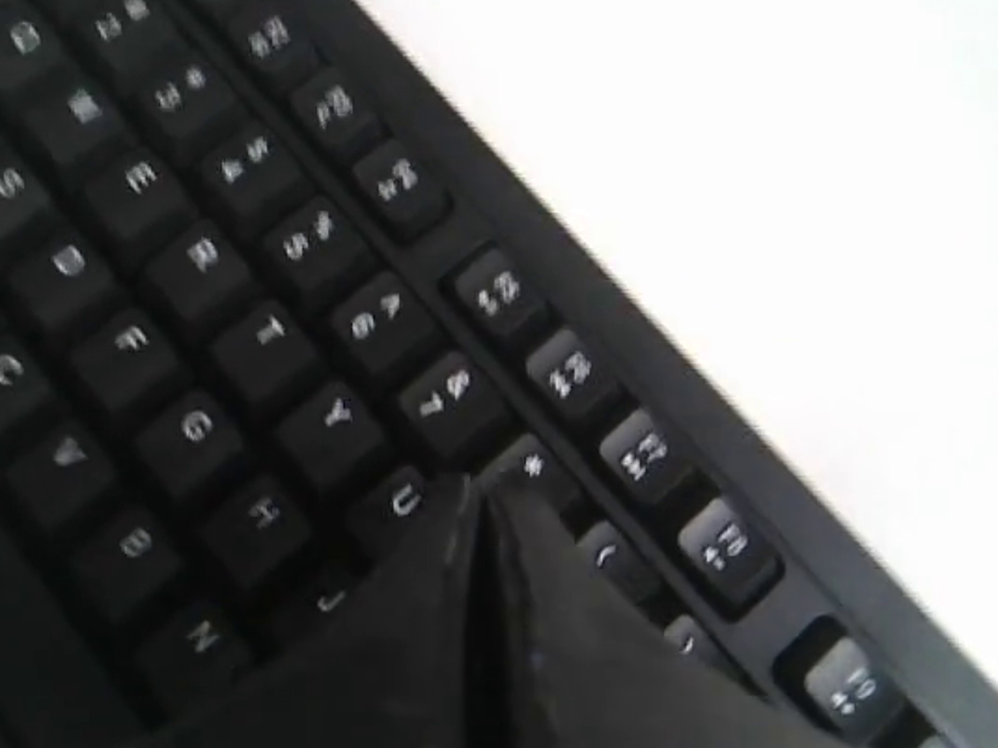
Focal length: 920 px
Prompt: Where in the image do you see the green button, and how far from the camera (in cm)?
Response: I can't answer that: there isn't a green button in the photo.

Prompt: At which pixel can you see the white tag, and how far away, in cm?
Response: I don't see a white tag.

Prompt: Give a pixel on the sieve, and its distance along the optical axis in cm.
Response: I can't see the sieve here.

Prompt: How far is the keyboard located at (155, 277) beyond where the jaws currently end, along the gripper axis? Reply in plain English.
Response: Around 5.5 centimetres forward.

